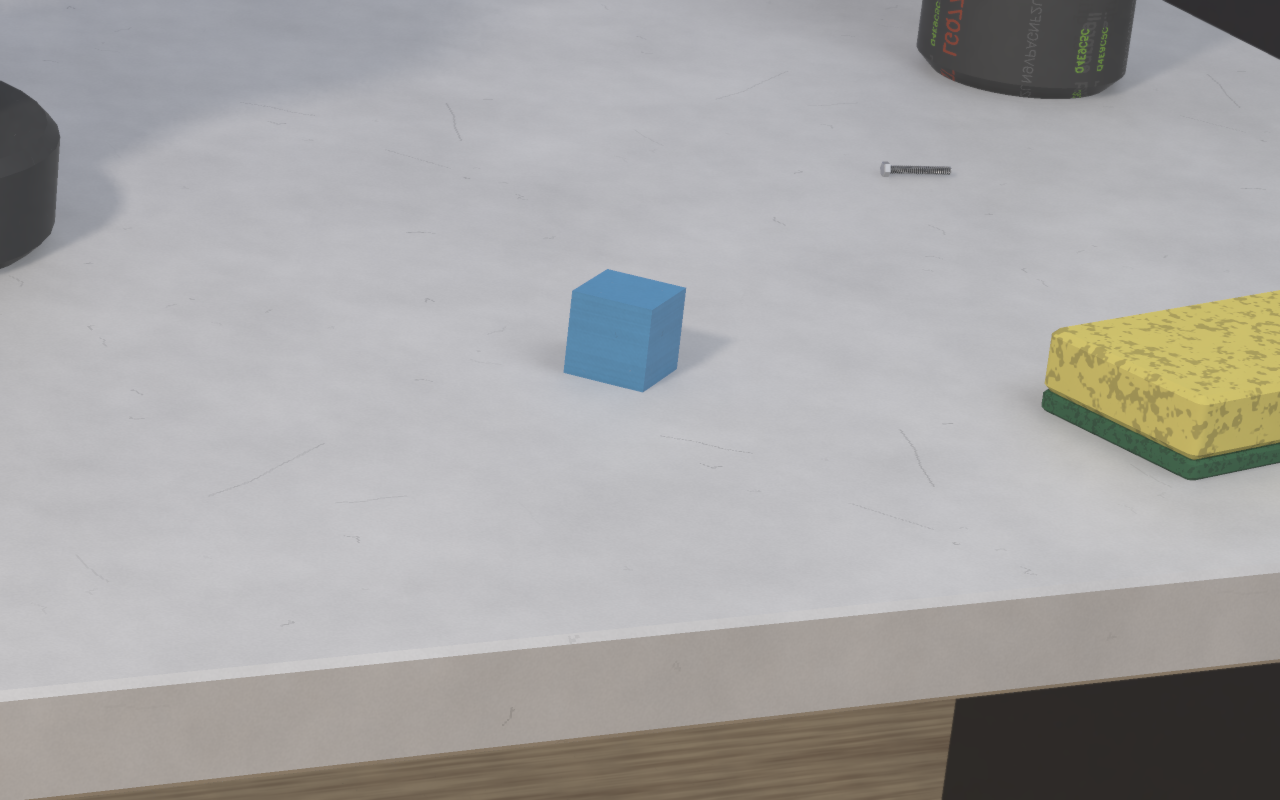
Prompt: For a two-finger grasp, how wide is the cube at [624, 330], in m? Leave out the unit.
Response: 0.03

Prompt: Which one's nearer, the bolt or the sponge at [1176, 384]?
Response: sponge

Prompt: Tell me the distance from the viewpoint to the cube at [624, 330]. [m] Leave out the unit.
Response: 1.25

